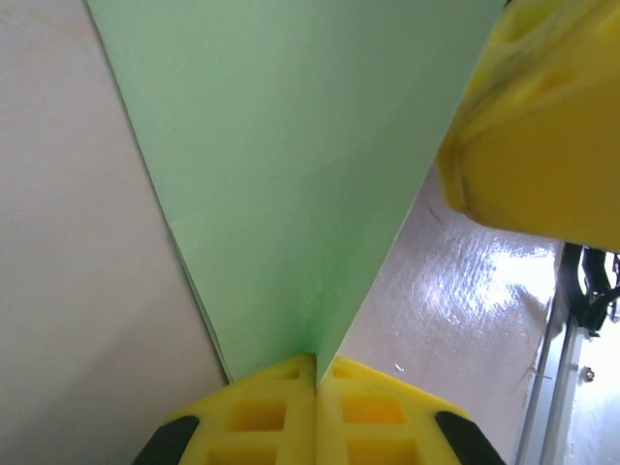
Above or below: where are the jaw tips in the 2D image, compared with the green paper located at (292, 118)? below
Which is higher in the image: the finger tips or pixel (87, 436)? the finger tips
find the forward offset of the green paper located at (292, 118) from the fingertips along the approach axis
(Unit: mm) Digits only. 36
